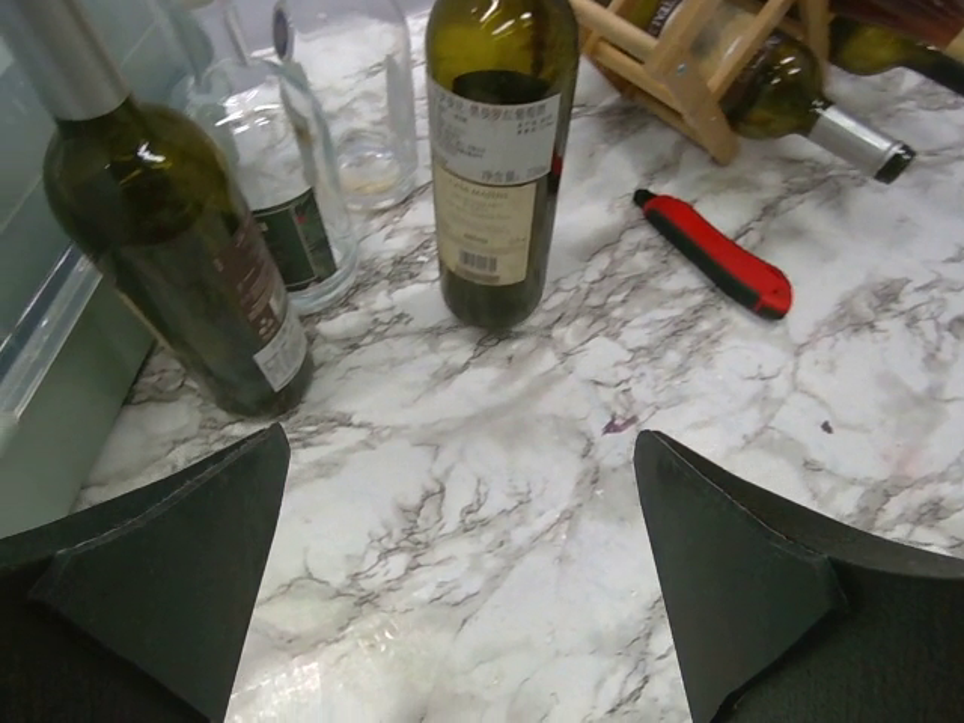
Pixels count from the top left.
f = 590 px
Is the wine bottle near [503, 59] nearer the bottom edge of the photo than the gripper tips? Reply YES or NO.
NO
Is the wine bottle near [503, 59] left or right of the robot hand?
right
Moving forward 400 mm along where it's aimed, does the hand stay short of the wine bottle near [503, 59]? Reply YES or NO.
NO
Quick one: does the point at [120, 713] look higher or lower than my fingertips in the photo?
lower
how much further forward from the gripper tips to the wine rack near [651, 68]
272 mm
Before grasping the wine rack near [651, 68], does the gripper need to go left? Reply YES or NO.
NO
